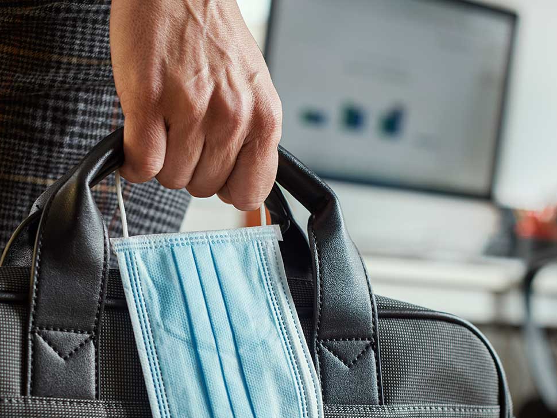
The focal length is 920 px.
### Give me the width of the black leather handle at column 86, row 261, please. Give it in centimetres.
Approximately 20.1 centimeters

